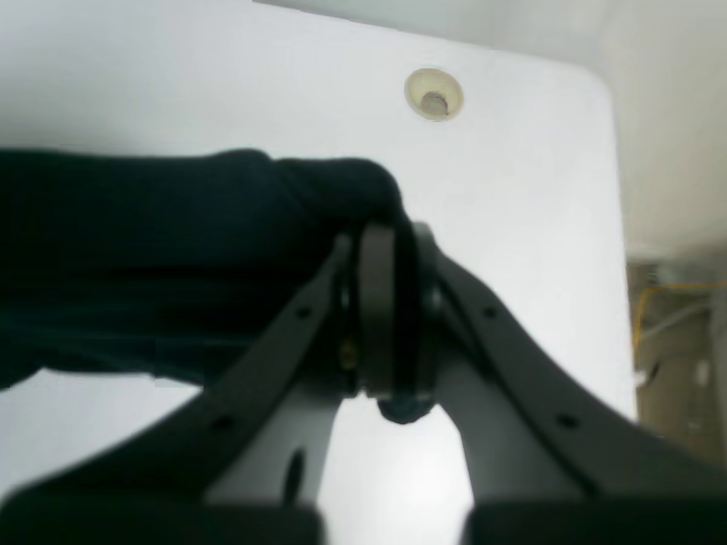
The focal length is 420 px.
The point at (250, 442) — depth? around 5.6cm
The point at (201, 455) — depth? around 5.4cm
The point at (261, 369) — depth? around 7.1cm
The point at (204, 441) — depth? around 5.6cm
